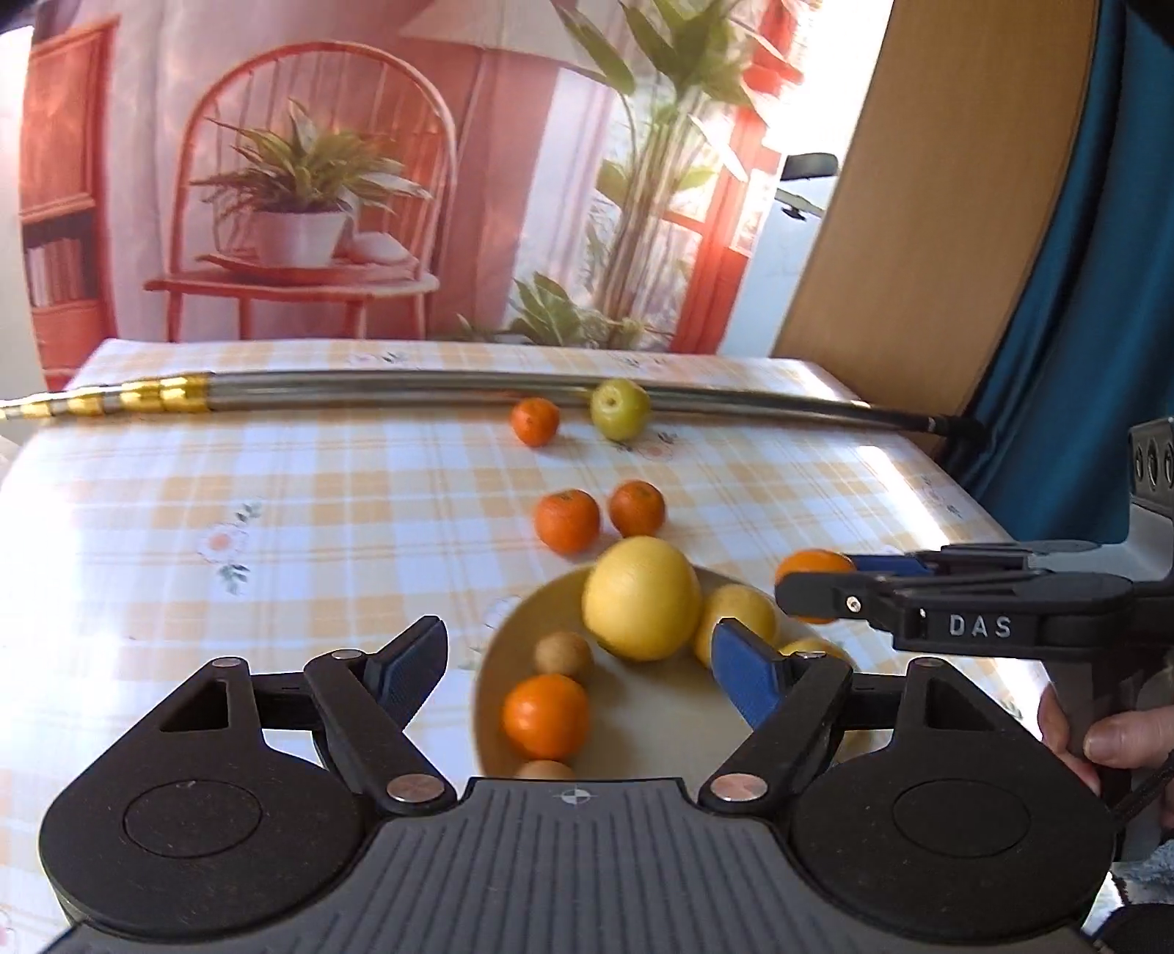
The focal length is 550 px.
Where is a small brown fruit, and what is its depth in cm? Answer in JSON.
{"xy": [563, 654], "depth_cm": 23.3}
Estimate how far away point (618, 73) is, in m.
0.598
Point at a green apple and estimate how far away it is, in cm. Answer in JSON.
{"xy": [621, 409], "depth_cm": 41.1}
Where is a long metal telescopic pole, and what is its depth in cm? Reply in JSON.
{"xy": [441, 382], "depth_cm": 40.1}
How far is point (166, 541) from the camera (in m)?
0.250
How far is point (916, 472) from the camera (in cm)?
53.0
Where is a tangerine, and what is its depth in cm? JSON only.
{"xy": [545, 716], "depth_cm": 19.9}
